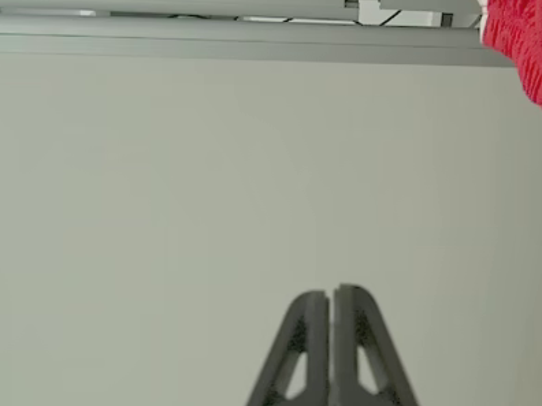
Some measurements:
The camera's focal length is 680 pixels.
Can you estimate how far the spot at pixel (212,187) is from the spot at pixel (294,204) in millimeters? Answer: My estimate is 85 mm.
What's the z-distance of the spot at pixel (212,187) from the camera in millimeters? Answer: 691 mm.
Could you figure out which of the spot at pixel (331,99) and the spot at pixel (81,289) is farther away? Answer: That's the spot at pixel (81,289).
Check whether the distance from the camera to the spot at pixel (490,324) is below 450 mm. Answer: no
From the camera, how far is the spot at pixel (363,219) in millimeters? Answer: Around 700 mm.
The spot at pixel (163,338) is how far from the camera in millimeters? Answer: Approximately 785 mm.
From the camera's point of view, is the spot at pixel (294,204) more than 400 mm away? Answer: yes
